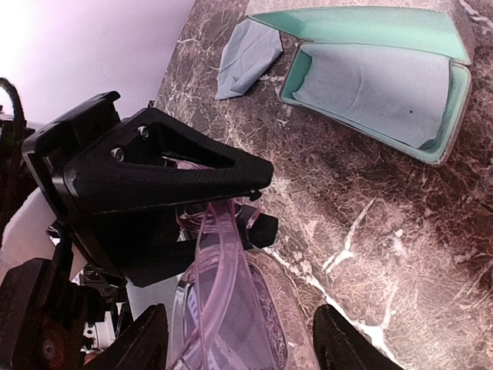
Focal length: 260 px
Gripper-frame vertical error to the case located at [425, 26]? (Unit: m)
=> 0.118 m up
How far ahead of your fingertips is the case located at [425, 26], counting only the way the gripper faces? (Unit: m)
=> roughly 0.054 m
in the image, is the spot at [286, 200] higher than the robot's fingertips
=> yes
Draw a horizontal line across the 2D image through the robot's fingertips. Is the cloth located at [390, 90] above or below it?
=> above
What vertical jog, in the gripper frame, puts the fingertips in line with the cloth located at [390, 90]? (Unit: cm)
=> 8.0 cm up
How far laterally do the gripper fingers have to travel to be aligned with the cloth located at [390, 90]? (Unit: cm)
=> 10.7 cm right
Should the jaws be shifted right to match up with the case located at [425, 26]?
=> yes
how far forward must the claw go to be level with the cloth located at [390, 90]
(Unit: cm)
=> roughly 11.1 cm
